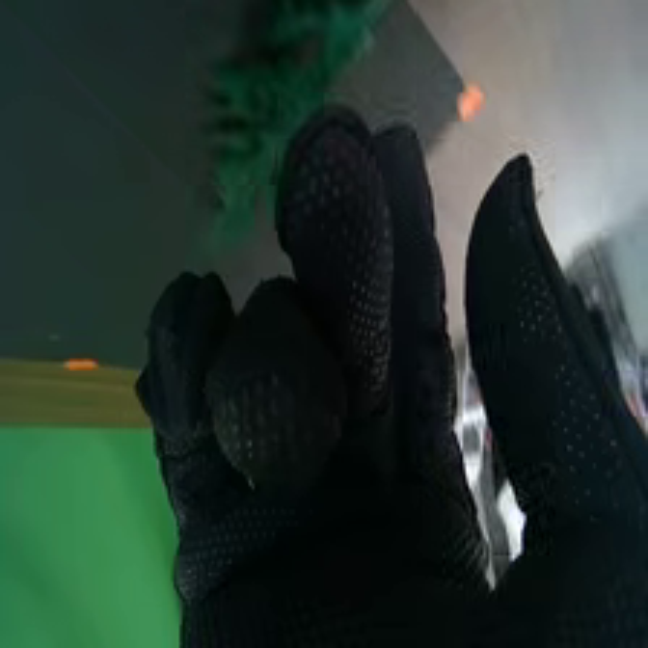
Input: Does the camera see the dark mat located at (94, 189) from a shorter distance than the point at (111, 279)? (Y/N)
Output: Y
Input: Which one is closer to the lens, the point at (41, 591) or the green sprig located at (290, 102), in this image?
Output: The green sprig located at (290, 102)
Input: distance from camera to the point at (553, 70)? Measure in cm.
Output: Roughly 20.6 cm
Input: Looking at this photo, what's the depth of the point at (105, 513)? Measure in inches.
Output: Roughly 40.6 in
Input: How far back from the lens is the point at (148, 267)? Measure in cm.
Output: Roughly 22.4 cm
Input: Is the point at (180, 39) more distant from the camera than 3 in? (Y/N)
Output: Y
